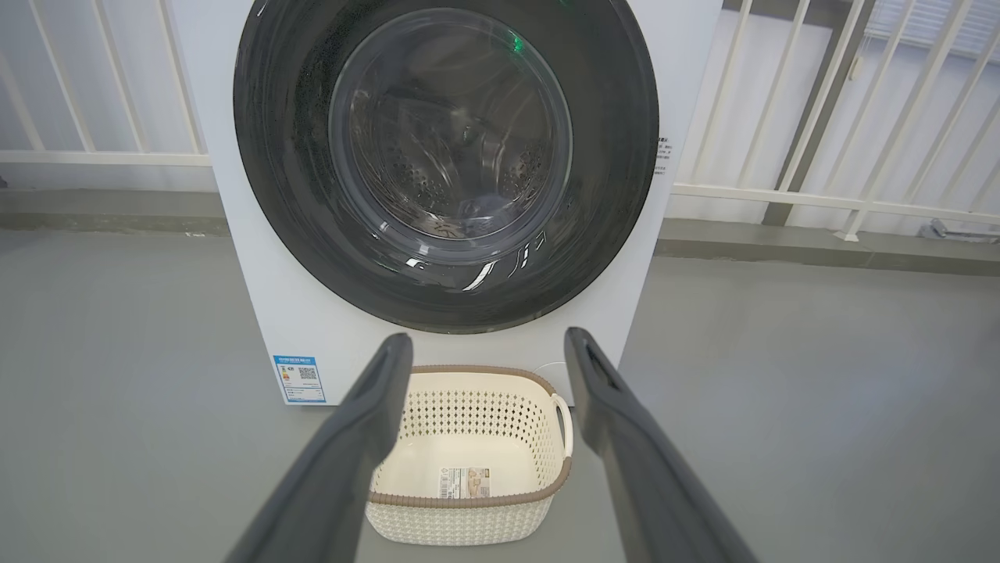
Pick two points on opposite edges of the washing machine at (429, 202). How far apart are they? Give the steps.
True size ≈ 55.7 cm
Edges: (223, 202), (666, 202)
Size in the image = 666 − 223 = 443 px
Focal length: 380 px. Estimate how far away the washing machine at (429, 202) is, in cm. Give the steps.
Distance = focal length × true size ÷ size in the image = 380 × 55.7 ÷ 443 = 47.8 cm
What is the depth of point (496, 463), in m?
0.580
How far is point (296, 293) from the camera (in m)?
0.523
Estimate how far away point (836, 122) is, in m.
1.270
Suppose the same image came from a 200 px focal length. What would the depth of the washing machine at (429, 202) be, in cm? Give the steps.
Distance = focal length × true size ÷ size in the image = 200 × 55.7 ÷ 443 = 25.1 cm
